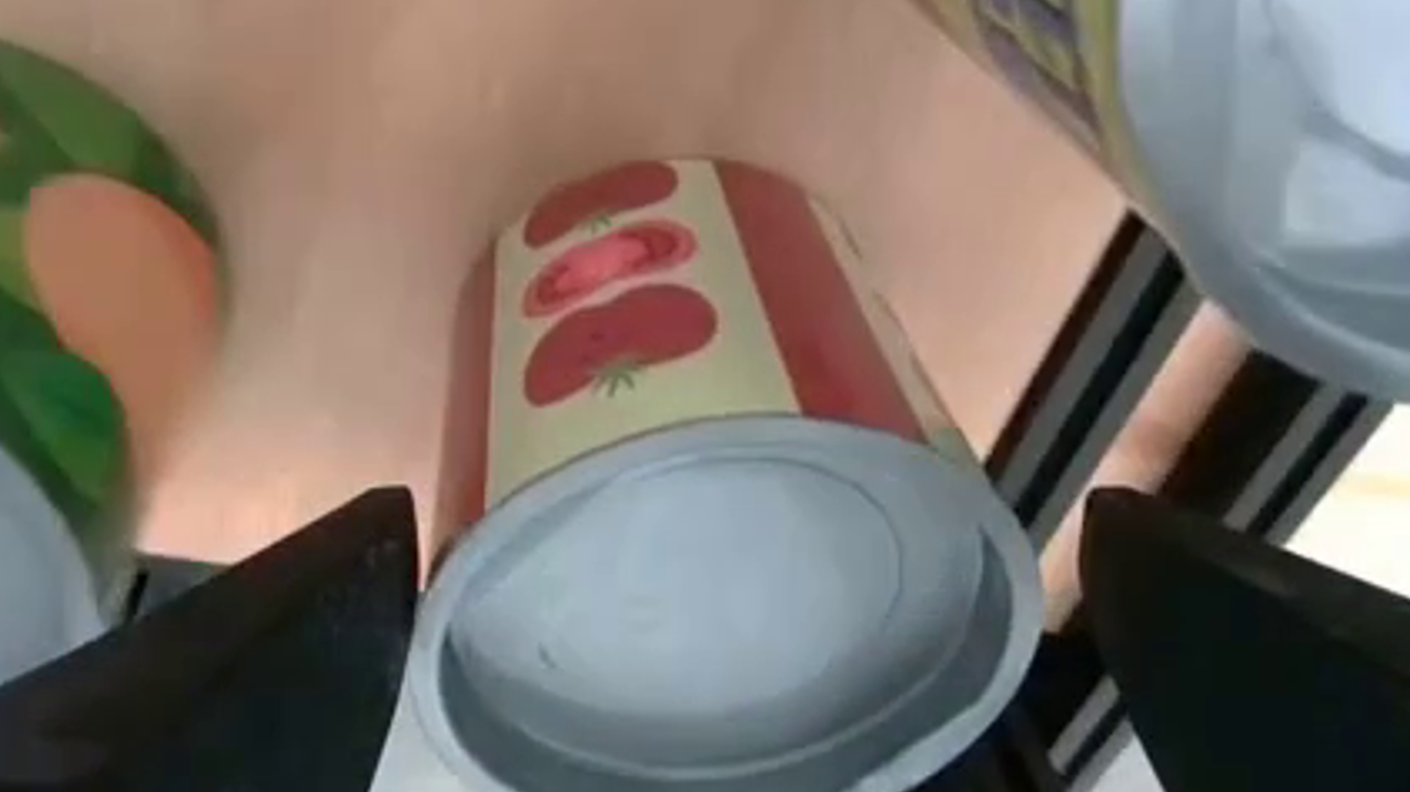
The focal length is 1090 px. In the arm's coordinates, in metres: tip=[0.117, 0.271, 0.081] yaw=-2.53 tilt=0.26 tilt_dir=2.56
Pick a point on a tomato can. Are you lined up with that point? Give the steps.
Tomato can: pixel (723, 583)
Going straight down, the gripper lands at: (767, 527)
Error right in the picture ≈ -0.005 m
Error up in the picture ≈ -0.007 m
Picture right, in the arm's axes = (cos(yaw), sin(yaw)) = (cos(-2.53), sin(-2.53)) = (-0.819, -0.574)
Picture up, in the arm's axes = (-sin(yaw), cos(yaw)) = (0.574, -0.819)
Move = error right · picture right + error up · picture up = -0.005 · (-0.819, -0.574) + (-0.007) · (0.574, -0.819) = (0.000, 0.009) m
Target = tip + move = (0.117, 0.271) + (0.000, 0.009) = (0.117, 0.280) m
Length of the move = √(0.000² + 0.009²) = 0.009 m
Lined up (within 0.02 m)? 0.009 < 0.02, so yes
